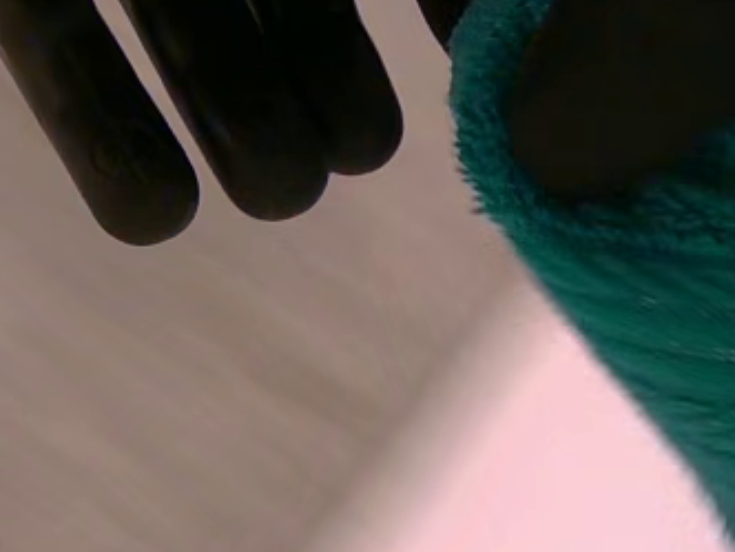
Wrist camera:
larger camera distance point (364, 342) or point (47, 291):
point (364, 342)
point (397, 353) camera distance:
66cm
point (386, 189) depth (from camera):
67cm
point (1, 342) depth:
54cm
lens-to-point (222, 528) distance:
59cm
